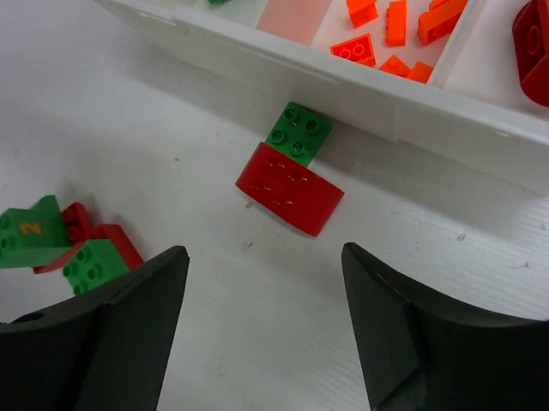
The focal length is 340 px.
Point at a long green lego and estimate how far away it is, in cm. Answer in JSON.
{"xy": [33, 233], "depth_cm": 23.6}
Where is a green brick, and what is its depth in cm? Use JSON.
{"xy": [300, 132], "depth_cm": 21.2}
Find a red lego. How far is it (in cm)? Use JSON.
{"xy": [277, 181], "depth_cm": 19.4}
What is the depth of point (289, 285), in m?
0.215
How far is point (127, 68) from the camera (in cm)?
27.9
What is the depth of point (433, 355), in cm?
6.5
